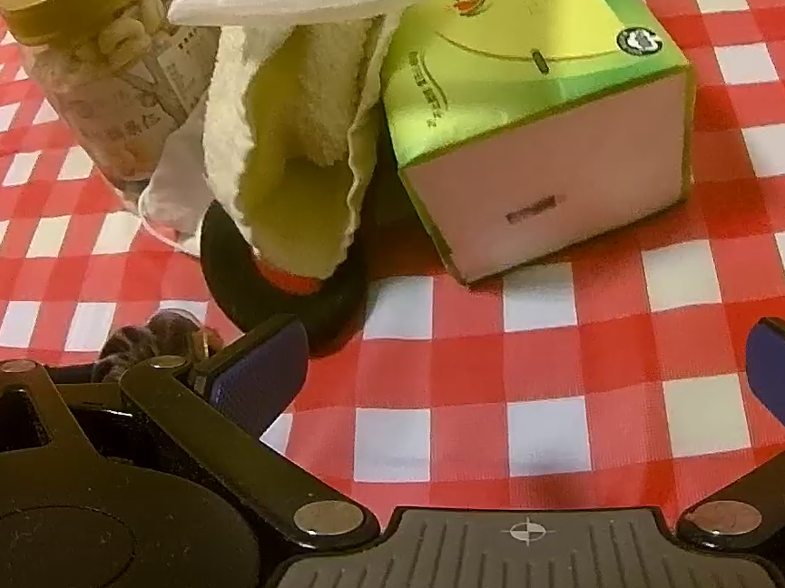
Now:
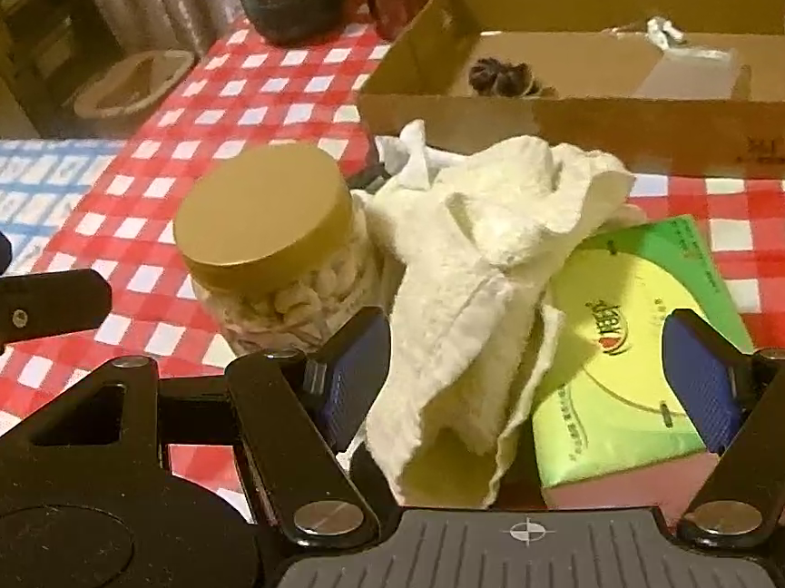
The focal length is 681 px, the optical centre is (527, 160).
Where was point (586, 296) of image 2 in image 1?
out of view
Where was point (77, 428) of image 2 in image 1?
on the gripper
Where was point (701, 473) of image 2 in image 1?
[596, 139]
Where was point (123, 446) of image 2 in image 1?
on the gripper
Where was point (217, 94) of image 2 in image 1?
out of view
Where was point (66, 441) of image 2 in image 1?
on the gripper
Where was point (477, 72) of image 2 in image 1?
out of view
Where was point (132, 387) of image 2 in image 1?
on the gripper
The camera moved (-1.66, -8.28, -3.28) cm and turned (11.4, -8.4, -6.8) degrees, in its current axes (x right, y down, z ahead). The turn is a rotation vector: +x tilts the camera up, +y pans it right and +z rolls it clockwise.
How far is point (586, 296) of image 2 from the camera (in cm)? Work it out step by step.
Match in image 1: out of view, so can't triangulate
Estimated depth ≈ 29.7 cm
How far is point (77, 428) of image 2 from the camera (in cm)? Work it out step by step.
Match in image 1: it moves with the camera, so can't triangulate
Estimated depth ≈ 6.8 cm
